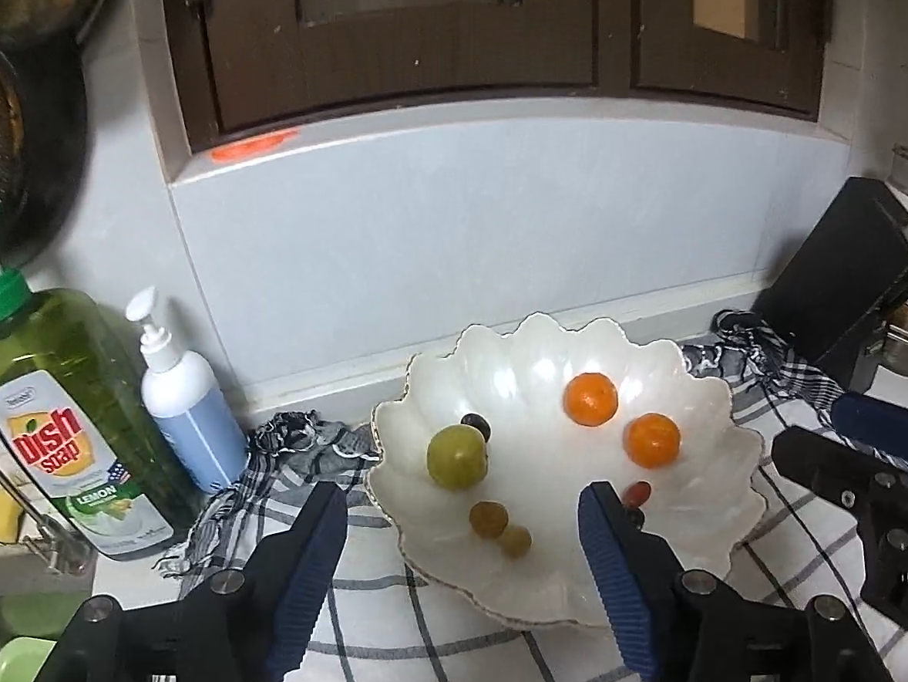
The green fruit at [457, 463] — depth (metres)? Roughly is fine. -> 0.34 metres or so.
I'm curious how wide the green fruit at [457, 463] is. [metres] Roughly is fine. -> I'd estimate 0.04 metres.
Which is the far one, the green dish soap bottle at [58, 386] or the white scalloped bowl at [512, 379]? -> The white scalloped bowl.
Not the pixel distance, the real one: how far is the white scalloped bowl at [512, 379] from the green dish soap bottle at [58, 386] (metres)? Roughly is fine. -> 0.36 metres or so.
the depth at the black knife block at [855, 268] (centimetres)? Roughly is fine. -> The depth is 34 centimetres.
